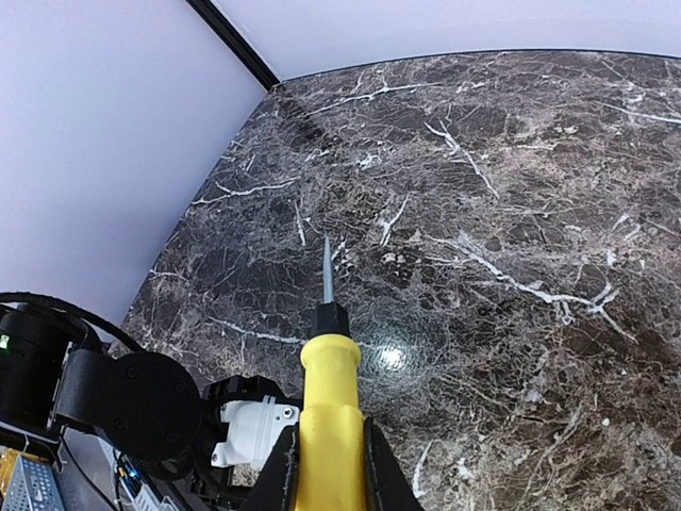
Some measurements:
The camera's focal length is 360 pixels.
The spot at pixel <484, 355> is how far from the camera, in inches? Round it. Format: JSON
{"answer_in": 11}
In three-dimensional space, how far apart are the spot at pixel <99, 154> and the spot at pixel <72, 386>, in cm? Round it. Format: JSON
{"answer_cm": 61}
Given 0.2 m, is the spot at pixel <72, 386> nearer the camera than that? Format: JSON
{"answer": true}
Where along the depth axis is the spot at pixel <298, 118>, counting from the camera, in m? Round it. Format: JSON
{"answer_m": 0.64}
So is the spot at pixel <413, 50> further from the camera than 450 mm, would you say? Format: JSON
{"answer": true}
